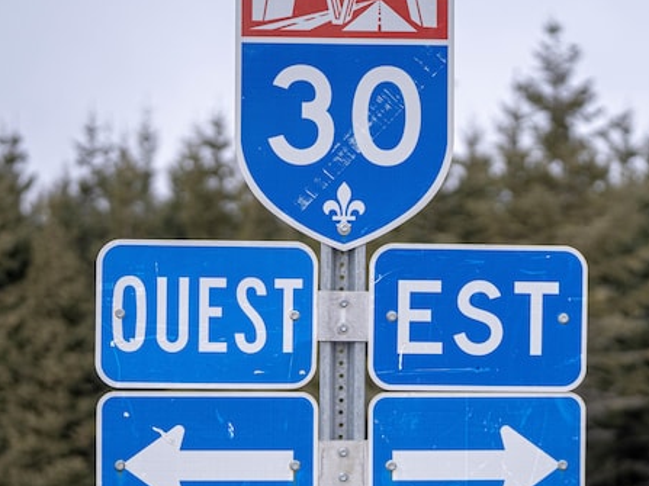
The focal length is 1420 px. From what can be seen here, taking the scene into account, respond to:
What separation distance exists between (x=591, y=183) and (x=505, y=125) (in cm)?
263

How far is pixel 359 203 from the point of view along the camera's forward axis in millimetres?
3255

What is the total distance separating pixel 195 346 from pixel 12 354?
35127 mm

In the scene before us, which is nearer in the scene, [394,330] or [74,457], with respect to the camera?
[394,330]

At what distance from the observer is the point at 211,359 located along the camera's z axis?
3.17 meters

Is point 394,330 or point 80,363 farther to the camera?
point 80,363

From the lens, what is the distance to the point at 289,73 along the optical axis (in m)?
3.30

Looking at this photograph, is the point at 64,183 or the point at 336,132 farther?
the point at 64,183

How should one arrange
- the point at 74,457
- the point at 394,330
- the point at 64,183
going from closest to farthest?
the point at 394,330 < the point at 74,457 < the point at 64,183

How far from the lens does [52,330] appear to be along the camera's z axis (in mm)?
36807

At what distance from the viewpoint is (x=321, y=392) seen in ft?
10.5

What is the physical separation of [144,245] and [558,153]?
107ft

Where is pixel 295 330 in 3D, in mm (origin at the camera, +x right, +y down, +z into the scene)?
(-64, 194, 3162)

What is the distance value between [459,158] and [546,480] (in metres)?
32.6

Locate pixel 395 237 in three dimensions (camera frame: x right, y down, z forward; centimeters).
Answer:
(152, -12, 3040)

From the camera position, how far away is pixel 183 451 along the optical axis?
3.16 metres

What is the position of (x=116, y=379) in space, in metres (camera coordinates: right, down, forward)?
(-0.46, 0.30, 3.17)

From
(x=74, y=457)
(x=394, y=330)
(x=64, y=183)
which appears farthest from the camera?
(x=64, y=183)

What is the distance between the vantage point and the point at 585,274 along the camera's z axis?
3.24 meters

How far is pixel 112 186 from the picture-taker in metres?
41.1

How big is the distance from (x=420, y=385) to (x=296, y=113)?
682mm

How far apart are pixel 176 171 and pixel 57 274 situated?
22.3 feet

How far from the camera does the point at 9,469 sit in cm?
3673
